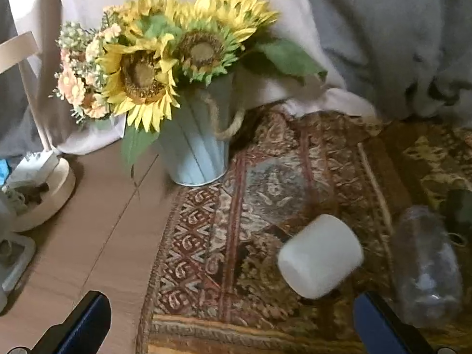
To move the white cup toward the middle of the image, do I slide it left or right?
left

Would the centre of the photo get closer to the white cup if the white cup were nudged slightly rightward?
no

